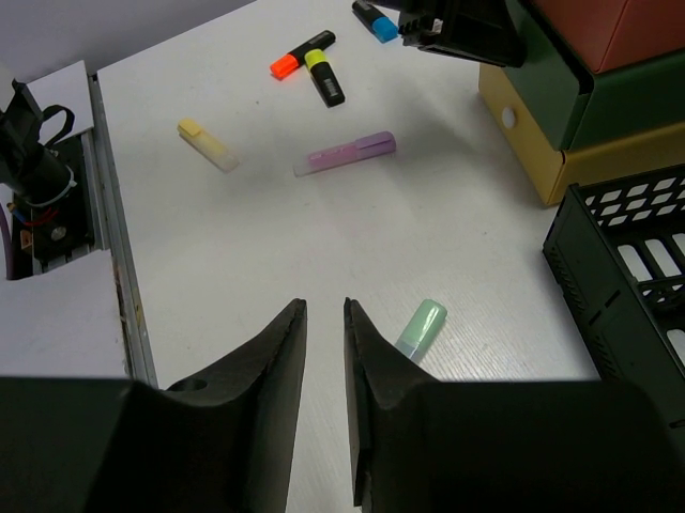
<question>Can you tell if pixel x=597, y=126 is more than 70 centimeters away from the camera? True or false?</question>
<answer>False.</answer>
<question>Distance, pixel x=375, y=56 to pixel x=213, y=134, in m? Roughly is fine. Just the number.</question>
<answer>0.24</answer>
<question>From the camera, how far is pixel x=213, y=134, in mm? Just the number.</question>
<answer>550</answer>
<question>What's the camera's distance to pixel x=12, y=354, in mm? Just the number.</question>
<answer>431</answer>
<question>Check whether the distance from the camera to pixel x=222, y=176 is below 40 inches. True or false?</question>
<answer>True.</answer>
